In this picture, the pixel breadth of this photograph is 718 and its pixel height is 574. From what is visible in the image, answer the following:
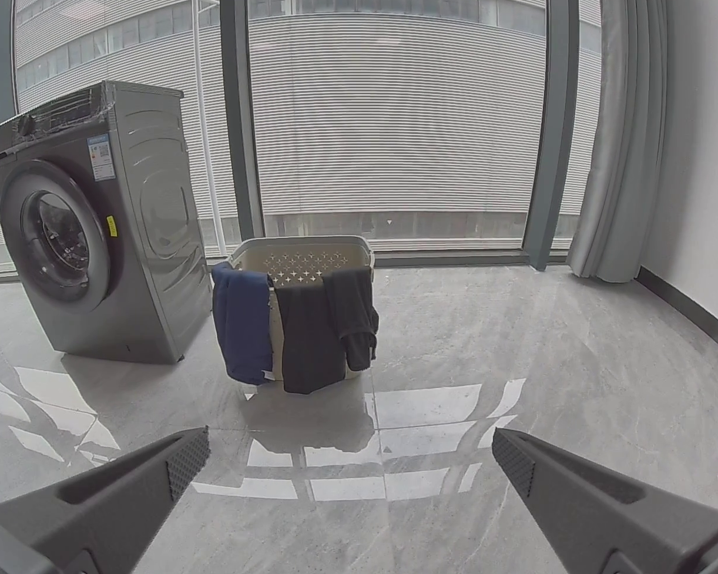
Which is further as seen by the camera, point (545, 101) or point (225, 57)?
point (545, 101)

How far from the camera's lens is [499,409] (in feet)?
2.473

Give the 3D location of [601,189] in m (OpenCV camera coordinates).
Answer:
(1.139, -0.445, 1.179)

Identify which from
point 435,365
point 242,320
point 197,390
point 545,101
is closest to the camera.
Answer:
point 242,320

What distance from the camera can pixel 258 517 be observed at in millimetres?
504

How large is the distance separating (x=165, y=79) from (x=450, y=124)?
4.362ft

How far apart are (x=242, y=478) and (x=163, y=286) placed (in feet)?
1.886

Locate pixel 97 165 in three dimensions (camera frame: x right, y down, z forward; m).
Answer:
(-0.621, -0.288, 0.552)

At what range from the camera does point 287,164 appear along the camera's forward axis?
52.61 inches

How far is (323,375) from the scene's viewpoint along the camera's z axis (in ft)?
2.421

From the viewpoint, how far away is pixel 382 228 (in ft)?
5.008

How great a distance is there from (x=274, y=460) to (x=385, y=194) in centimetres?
121.7

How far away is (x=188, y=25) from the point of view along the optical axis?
0.945 m

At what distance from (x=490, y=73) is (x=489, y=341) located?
3.935 ft

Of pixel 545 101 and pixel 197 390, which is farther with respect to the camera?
pixel 545 101

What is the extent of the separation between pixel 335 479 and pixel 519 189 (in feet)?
5.098

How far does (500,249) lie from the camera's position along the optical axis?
1.624 meters

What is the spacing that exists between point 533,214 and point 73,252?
2018 mm

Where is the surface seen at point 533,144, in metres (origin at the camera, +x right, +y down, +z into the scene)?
(0.900, -0.717, 1.357)

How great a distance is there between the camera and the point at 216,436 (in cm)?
66.5

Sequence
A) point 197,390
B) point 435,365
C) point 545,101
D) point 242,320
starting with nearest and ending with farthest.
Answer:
point 242,320 → point 197,390 → point 435,365 → point 545,101

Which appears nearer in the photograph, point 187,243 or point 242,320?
point 242,320

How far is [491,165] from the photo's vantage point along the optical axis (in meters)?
1.404
